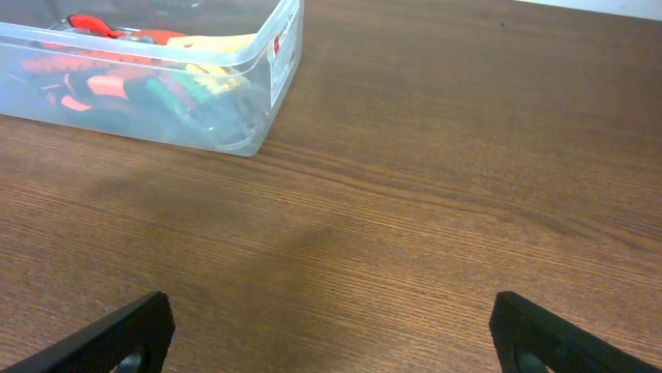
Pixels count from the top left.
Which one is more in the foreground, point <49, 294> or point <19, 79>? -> point <49, 294>
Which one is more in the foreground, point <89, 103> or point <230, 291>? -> point <230, 291>
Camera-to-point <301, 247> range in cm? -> 23.3 cm
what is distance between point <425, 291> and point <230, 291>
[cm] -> 12.6 cm
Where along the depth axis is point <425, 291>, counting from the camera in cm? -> 21.8 cm
